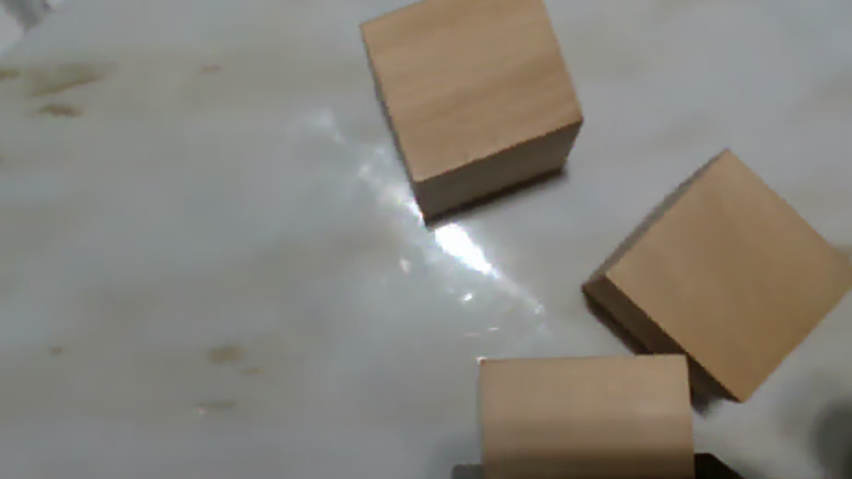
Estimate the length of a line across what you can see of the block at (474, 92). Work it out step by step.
Physical span ≈ 5.0 cm
Edges: (390, 122), (562, 61)
Span in the image = sqrt((562 - 390)^2 + (122 - 61)^2) = 182 px
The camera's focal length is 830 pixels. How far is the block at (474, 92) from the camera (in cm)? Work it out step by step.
Distance from the camera = focal length * physical span / span in the image = 830 * 5.0 / 182 = 22.8 cm
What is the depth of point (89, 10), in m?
0.286
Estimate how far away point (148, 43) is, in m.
0.284
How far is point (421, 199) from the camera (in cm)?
25.0
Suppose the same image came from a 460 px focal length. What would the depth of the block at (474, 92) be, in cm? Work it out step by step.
Distance from the camera = focal length * physical span / span in the image = 460 * 5.0 / 182 = 12.6 cm
